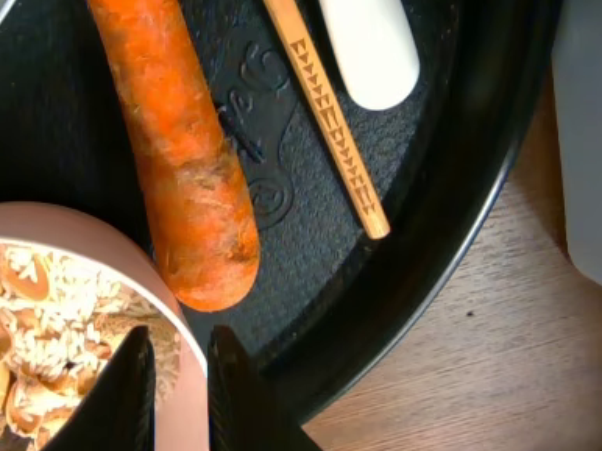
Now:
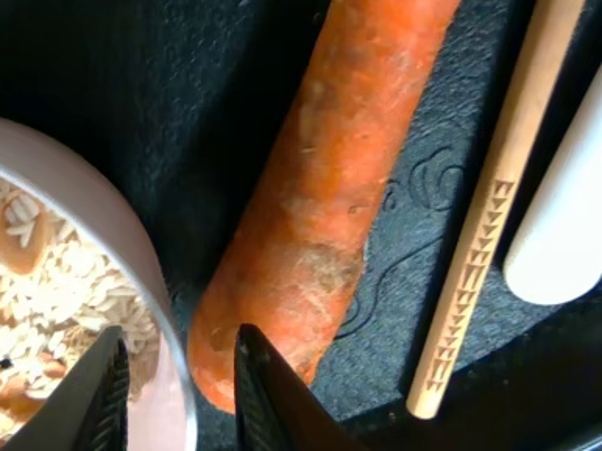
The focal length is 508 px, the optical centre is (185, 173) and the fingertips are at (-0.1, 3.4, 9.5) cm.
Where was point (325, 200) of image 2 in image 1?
[166, 133]
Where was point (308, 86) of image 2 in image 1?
[112, 70]
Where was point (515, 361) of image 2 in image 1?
[421, 155]
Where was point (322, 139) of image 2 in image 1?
[138, 97]
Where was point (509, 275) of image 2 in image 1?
[356, 99]
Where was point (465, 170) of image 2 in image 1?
[275, 49]
